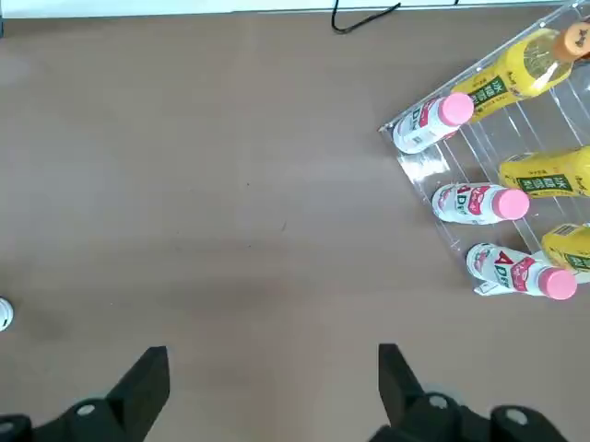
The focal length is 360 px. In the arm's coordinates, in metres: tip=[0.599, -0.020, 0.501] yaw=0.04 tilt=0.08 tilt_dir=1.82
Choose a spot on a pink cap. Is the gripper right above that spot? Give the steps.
Pink cap: at (455, 110)
Going straight down, the gripper lands at: (296, 241)
Offset right in the image: about 0.200 m
Offset up in the image: about 0.180 m
Image right, in the arm's axes = (cos(yaw), sin(yaw)) = (cos(0.04), sin(0.04)) = (0.999, 0.040)
Image up, in the arm's axes = (-sin(yaw), cos(yaw)) = (-0.040, 0.999)
Move = offset right * image right + offset up * image up = 0.200 * (0.999, 0.040) + 0.180 * (-0.040, 0.999) = (0.193, 0.188) m
New position = tip + move = (0.599, -0.020) + (0.193, 0.188) = (0.792, 0.168) m
Length of the move = sqrt(0.193^2 + 0.188^2) = 0.269 m
Lined up (within 0.02 m)? 0.269 >= 0.02, so no
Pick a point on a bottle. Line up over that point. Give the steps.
Bottle: at (536, 63)
Going straight down, the gripper lands at: (296, 241)
Offset right in the image: about 0.252 m
Offset up in the image: about 0.208 m
Image right, in the arm's axes = (cos(yaw), sin(yaw)) = (cos(0.04), sin(0.04)) = (0.999, 0.040)
Image up, in the arm's axes = (-sin(yaw), cos(yaw)) = (-0.040, 0.999)
Move = offset right * image right + offset up * image up = 0.252 * (0.999, 0.040) + 0.208 * (-0.040, 0.999) = (0.243, 0.218) m
New position = tip + move = (0.599, -0.020) + (0.243, 0.218) = (0.842, 0.198) m
Length of the move = sqrt(0.243^2 + 0.218^2) = 0.326 m
Lined up already (within 0.02 m)? 0.326 >= 0.02, so no
